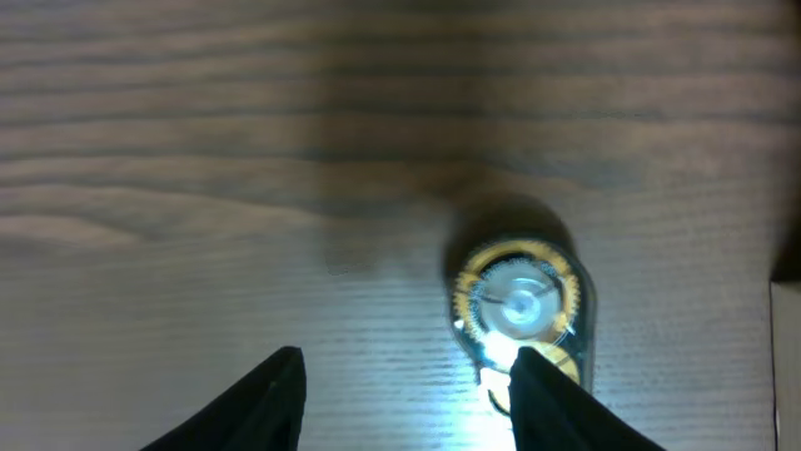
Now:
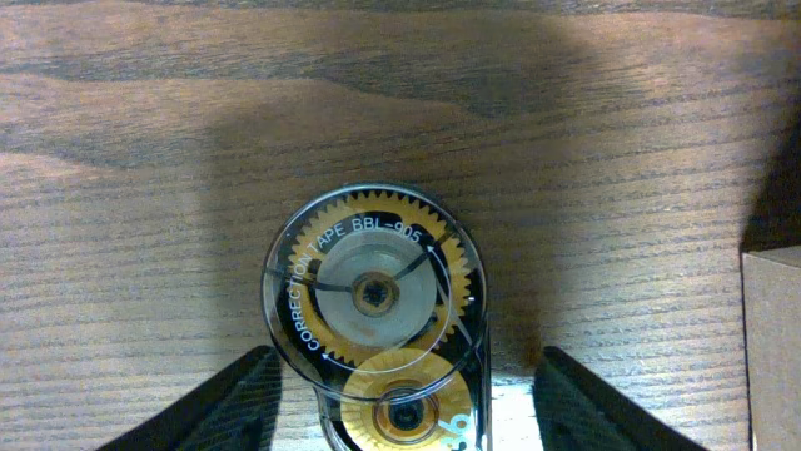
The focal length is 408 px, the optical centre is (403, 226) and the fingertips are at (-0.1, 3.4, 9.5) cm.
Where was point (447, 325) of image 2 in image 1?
[564, 329]
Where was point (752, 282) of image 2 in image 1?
[778, 305]
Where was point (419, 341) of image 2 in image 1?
[546, 337]
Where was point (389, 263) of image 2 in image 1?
[532, 287]
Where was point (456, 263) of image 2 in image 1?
[570, 291]
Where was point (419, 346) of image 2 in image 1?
[546, 341]
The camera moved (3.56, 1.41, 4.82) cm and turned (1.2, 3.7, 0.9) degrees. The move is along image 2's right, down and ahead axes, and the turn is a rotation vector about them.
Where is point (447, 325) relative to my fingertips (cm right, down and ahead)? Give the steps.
Match in image 1: (564, 329)
Lens distortion: small
With the camera's turn undone = (564, 329) rotated by (-1.2, -3.7, -0.9) degrees = (537, 333)
Parallax in x = 537 − 447 = 90 px
Pixels from centre = 537 − 403 = 134 px
Depth = (focal length × move right − pixels from centre × move ahead) ÷ parallax = (408 × 3.56 − 134 × 4.82) ÷ 90 = (1452.48 − 645.88) ÷ 90 = 806.6 ÷ 90 = 9.0 cm
Right of the camera = (x − centre x) × depth ÷ focal length = (447 − 403) × 9.0 ÷ 408 = 1.0 cm
Down from the camera = (y − centre y) × depth ÷ focal length = (325 − 226) × 9.0 ÷ 408 = 2.2 cm
From the fingertips = (right, down, depth) − fingertips = (1.0, 2.2, 9.0) − (-0.1, 3.4, 9.5) = (1.1, -1.2, -0.5) cm
Is that point where the fingertips would close? maybe
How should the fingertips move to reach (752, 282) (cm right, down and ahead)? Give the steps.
Match in image 1: (778, 305)
Lens distortion: small
With the camera's turn undone = (778, 305) rotated by (-1.2, -3.7, -0.9) degrees = (735, 304)
Parallax in y = 304 − 282 = 22 px
Pixels from centre = 304 − 226 = 78 px
Depth = (focal length × move down − pixels from centre × move ahead) ÷ parallax = (408 × 1.41 − 78 × 4.82) ÷ 22 = (575.28 − 375.96) ÷ 22 = 199.32 ÷ 22 = 9.1 cm
Right of the camera ≈ 7.9 cm
Down from the camera ≈ 1.3 cm
From the fingertips = (right, down, depth) − fingertips = (7.9, 1.3, 9.1) − (-0.1, 3.4, 9.5) = (8.0, -2.1, -0.4) cm
Is that point where the fingertips would close? no
